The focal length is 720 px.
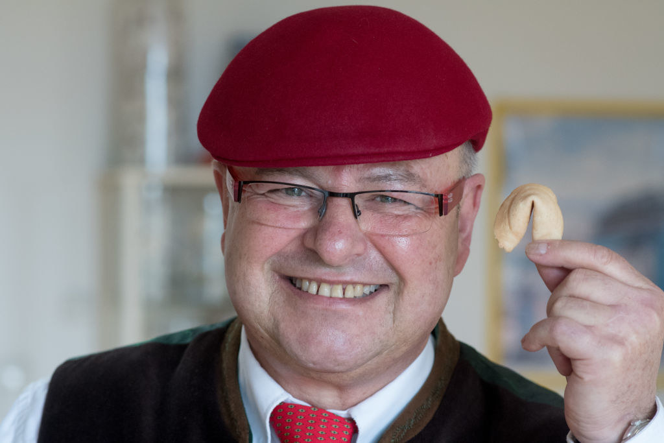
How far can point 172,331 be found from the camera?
8.87 feet

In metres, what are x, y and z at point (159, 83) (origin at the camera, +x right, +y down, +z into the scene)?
(-0.61, -0.49, 2.56)

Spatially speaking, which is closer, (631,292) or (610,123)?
(631,292)

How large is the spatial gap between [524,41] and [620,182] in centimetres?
71

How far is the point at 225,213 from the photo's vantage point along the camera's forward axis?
1374 mm

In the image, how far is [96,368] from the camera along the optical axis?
55.4 inches

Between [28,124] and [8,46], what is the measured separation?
27 cm

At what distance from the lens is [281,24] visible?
1.24 meters

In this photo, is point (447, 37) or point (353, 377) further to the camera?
point (447, 37)

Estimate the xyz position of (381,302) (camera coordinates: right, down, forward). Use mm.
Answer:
(79, 130, 1156)

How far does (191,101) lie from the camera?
2.80 metres

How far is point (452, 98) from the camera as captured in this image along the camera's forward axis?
3.82 feet

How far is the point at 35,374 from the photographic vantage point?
2.60m

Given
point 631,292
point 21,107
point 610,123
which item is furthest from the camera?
point 610,123

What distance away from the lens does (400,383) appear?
126cm

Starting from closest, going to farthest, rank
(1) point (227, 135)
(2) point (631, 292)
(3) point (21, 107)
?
(2) point (631, 292) < (1) point (227, 135) < (3) point (21, 107)

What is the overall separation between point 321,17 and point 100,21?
1.76m

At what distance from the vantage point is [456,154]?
1.22 meters

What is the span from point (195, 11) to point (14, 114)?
2.57 feet

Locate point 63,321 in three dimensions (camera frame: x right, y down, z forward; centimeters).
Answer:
(-100, 37, 268)

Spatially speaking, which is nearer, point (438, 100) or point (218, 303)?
point (438, 100)

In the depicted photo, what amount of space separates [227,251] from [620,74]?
2.37 metres

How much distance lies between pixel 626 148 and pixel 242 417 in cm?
237
